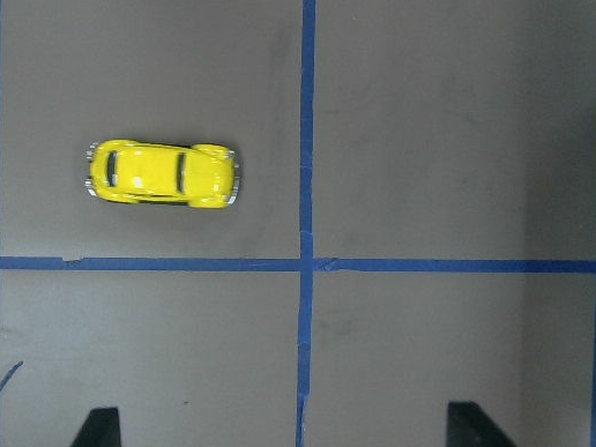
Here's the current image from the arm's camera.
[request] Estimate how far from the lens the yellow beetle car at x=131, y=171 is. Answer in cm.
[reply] From where the picture was taken, the yellow beetle car at x=131, y=171 is about 39.5cm away.
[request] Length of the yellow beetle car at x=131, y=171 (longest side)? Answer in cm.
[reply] From one end to the other, the yellow beetle car at x=131, y=171 is roughly 11.3cm.
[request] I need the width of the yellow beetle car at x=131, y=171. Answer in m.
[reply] The true width of the yellow beetle car at x=131, y=171 is 0.043m.
